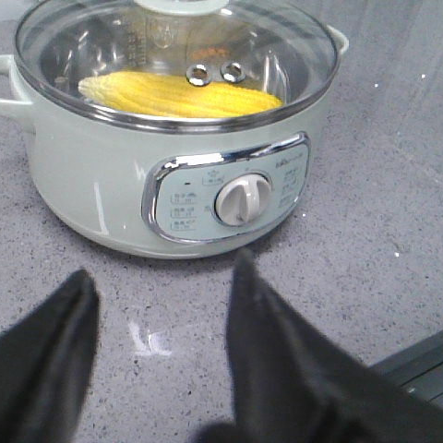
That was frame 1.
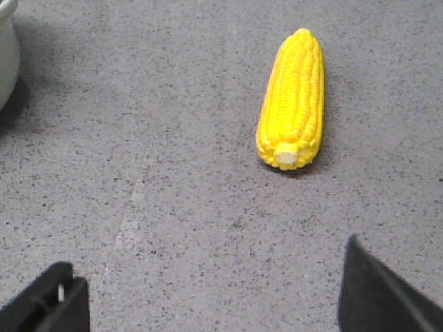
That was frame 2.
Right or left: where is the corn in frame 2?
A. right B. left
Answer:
A
